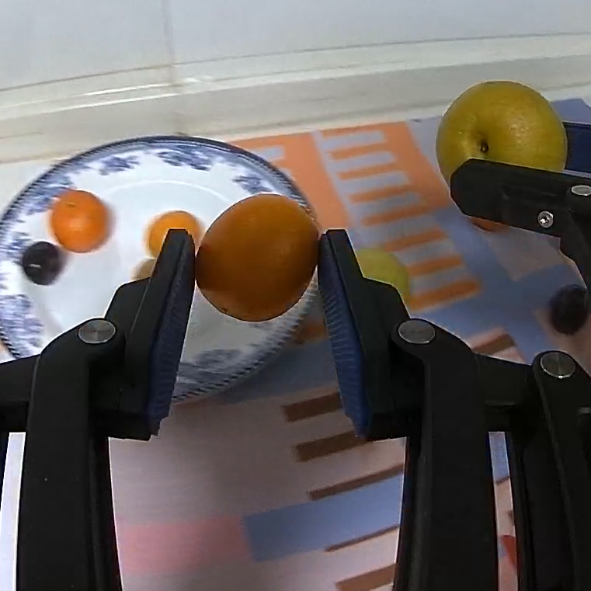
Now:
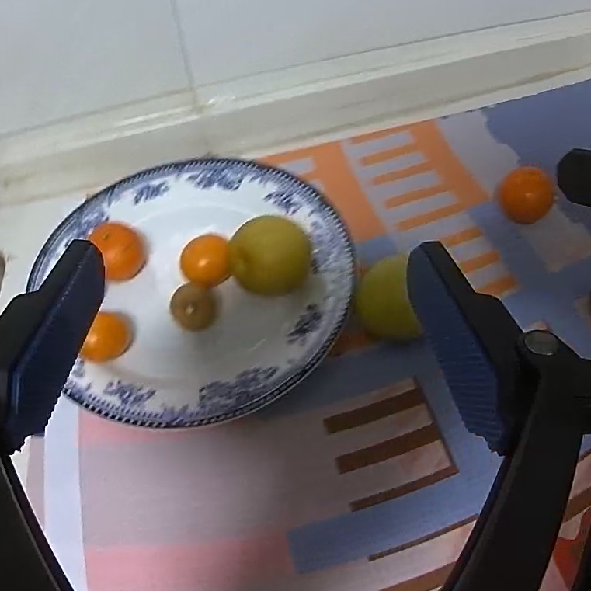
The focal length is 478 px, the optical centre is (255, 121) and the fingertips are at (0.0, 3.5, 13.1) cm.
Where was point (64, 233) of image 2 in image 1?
[28, 199]
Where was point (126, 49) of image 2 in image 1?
[109, 18]
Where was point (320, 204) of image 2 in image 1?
[290, 192]
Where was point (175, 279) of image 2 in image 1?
[138, 253]
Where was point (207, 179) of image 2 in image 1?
[177, 156]
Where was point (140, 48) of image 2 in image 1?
[124, 19]
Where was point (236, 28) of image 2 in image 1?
[222, 9]
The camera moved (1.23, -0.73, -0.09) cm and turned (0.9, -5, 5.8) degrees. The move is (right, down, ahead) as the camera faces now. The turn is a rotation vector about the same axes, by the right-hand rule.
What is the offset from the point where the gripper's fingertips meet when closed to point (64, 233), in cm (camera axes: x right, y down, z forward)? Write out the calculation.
Same point in image 1: (28, 199)
Lens distortion: too large to triangulate
Estimated depth ≈ 33.1 cm
Right of the camera ≈ -14.3 cm
Down from the camera ≈ 8.4 cm
Offset = (right, down, depth) − fingertips = (-14.3, 8.4, 33.1) − (0.0, 3.5, 13.1) = (-14.3, 4.9, 20.0) cm
Between the fingers? no
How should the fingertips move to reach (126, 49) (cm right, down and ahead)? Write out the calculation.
Same point in image 1: (109, 18)
Lens distortion: too large to triangulate
Estimated depth ≈ 35.9 cm
Right of the camera ≈ -10.0 cm
Down from the camera ≈ -5.6 cm
Offset = (right, down, depth) − fingertips = (-10.0, -5.6, 35.9) − (0.0, 3.5, 13.1) = (-10.0, -9.1, 22.8) cm
Between the fingers? no
